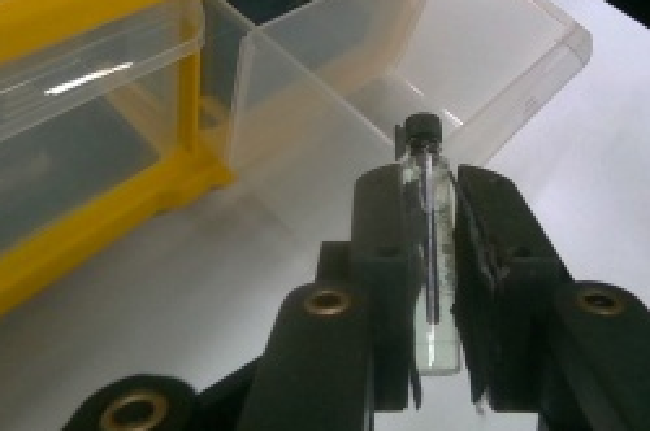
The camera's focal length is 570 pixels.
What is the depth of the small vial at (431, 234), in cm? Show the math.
Real size ≈ 4.4 cm
Edges: (422, 114), (442, 376)
Size in the image = √((442 - 422)² + (376 - 114)²) = 263 px
Depth = focal length · real size / size in the image = 570 · 4.4 / 263 = 9.5 cm
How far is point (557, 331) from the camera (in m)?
0.069
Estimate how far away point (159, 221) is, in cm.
23.9
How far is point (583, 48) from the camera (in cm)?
22.0
